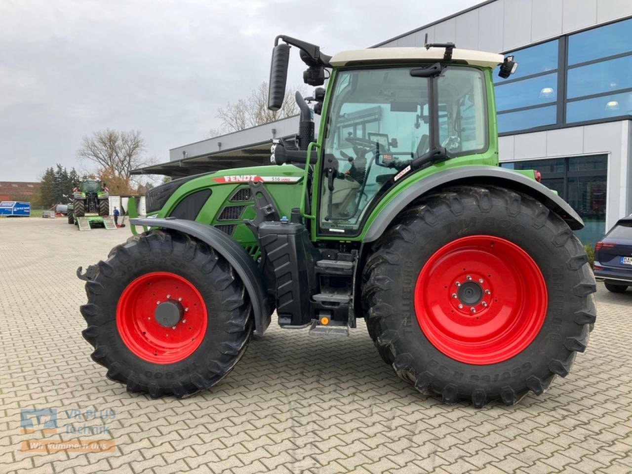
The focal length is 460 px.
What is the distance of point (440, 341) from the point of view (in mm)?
3303

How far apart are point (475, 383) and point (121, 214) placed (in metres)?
34.1

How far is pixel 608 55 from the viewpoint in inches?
412

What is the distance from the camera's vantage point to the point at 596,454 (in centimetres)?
265

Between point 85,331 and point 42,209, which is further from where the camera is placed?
point 42,209

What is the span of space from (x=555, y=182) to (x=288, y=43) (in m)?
10.2

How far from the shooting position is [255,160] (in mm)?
22500

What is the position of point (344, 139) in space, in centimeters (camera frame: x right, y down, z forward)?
(23, -77, 364)

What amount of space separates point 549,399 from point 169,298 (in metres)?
2.93

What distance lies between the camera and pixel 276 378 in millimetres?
3855

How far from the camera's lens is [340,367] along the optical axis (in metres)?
4.14

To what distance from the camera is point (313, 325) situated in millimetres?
3529

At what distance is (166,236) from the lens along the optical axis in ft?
11.2

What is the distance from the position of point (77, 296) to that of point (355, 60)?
21.1ft

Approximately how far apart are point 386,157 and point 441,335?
141 centimetres

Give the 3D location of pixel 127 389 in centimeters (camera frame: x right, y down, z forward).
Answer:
(-141, 114, 345)

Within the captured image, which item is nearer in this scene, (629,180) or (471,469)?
(471,469)

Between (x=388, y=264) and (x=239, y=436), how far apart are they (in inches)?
57.9

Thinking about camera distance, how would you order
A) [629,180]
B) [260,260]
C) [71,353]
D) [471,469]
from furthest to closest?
[629,180], [71,353], [260,260], [471,469]

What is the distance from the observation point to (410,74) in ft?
11.5

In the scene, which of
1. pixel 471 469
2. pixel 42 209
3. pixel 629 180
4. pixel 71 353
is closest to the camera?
pixel 471 469

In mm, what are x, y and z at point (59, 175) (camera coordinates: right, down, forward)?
(-36151, -8750, 65250)

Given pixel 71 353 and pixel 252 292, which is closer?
pixel 252 292
